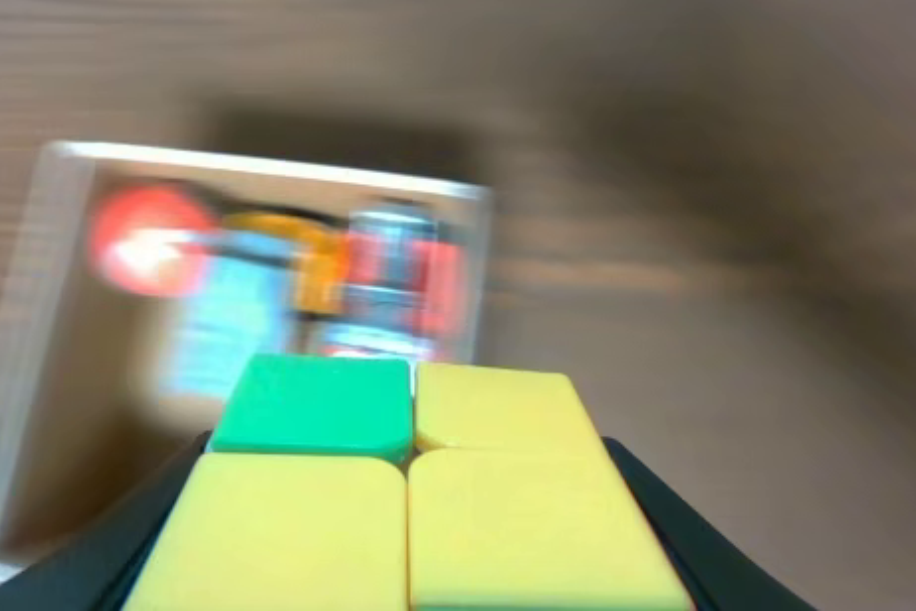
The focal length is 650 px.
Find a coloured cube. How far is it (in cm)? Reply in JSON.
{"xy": [314, 405], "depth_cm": 8.4}
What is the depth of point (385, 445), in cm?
7.7
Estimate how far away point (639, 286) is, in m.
0.345
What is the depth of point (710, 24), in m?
0.370
